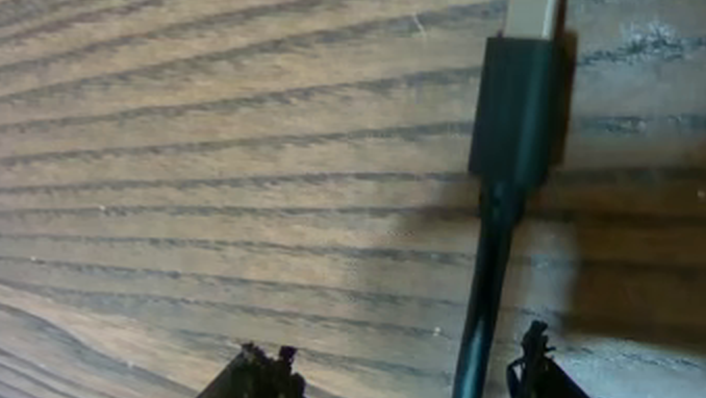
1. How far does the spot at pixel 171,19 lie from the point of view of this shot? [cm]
I'd say 13.3 cm.
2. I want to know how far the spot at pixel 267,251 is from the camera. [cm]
Around 13.8 cm.
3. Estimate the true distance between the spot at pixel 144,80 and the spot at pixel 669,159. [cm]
It's about 10.2 cm.
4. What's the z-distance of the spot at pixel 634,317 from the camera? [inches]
Estimated at 4.0 in.
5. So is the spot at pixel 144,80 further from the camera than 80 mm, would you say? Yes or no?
yes
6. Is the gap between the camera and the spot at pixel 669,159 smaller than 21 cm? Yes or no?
yes
